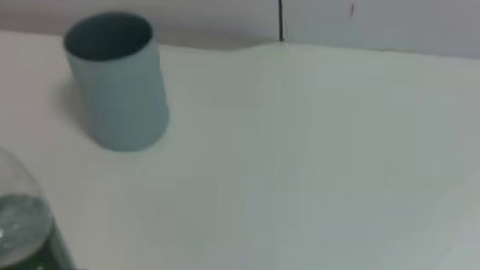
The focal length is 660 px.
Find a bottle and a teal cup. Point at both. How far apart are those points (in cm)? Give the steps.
Bottle: at (18, 253), depth ≈ 40.9 cm
Teal cup: at (124, 39), depth ≈ 56.0 cm
Offset in the image plane ≈ 16.1 cm
Depth offset = 56.0 − 40.9 = 15.1 cm
Distance = √(offset in the image plane² + depth offset²) = √(16.1² + 15.1²) = 22.1 cm
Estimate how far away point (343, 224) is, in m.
0.54
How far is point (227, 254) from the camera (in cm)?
51.6
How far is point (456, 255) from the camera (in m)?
0.53
